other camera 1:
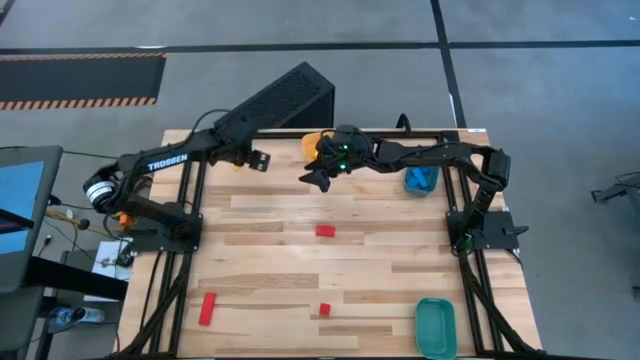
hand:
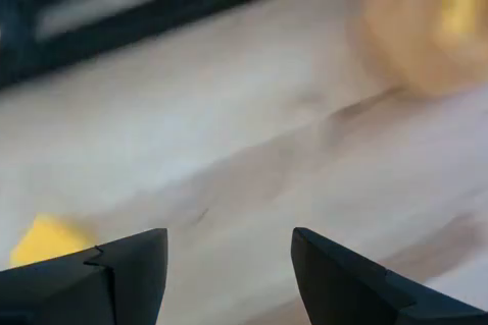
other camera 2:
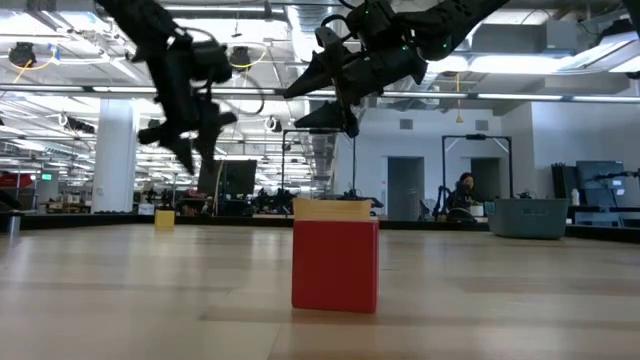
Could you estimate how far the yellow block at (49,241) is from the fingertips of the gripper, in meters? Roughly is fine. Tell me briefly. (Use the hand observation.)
The gap from the gripper tips to the yellow block at (49,241) is around 0.12 metres.

